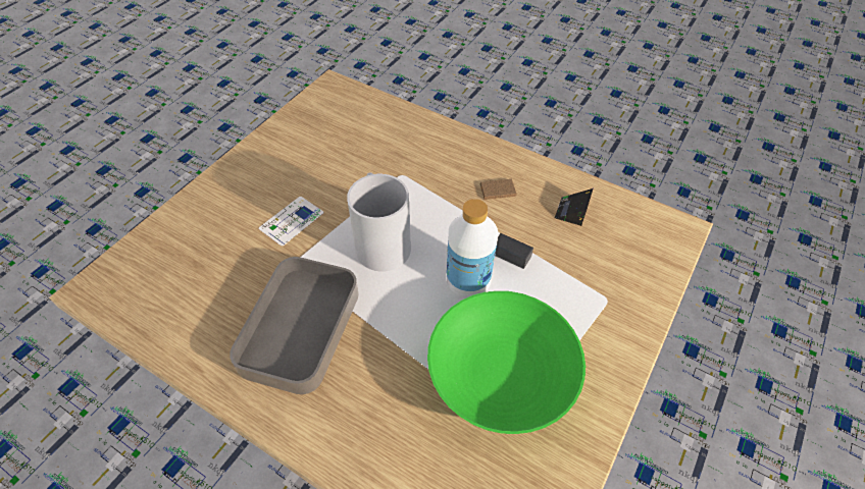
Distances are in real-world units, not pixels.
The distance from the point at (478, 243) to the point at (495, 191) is 8.7 in.
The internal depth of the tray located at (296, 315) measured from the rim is 1.1 in.
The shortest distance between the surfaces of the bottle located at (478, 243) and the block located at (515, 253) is 0.9 in.
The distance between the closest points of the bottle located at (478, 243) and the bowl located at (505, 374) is 0.9 in.
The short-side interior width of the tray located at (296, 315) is 4.2 in.
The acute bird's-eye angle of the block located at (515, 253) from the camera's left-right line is 31°.
